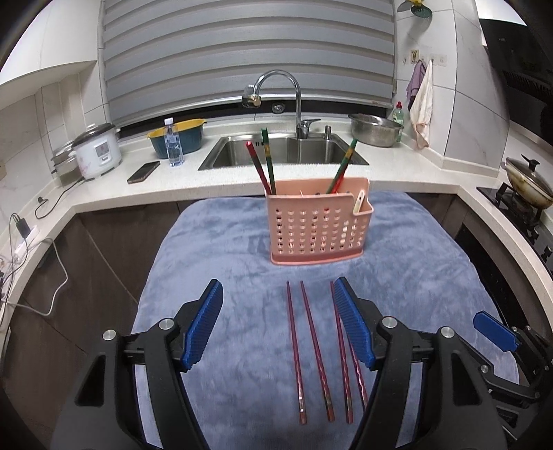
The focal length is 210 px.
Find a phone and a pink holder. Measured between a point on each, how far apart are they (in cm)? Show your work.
Phone: at (143, 172), depth ~ 65.1 cm
Pink holder: at (318, 225), depth ~ 34.3 cm
Difference across the image ~ 58.5 cm
Depth difference = 65.1 - 34.3 = 30.8 cm
Total distance = sqrt(difference across the image**2 + depth difference**2) = sqrt(58.5**2 + 30.8**2) = 66.1 cm
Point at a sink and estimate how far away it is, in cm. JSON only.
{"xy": [283, 149], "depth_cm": 99.1}
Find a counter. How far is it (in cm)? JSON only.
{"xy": [194, 187], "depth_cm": 55.9}
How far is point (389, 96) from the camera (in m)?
0.926
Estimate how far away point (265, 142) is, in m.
0.254
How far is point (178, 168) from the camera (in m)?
0.678
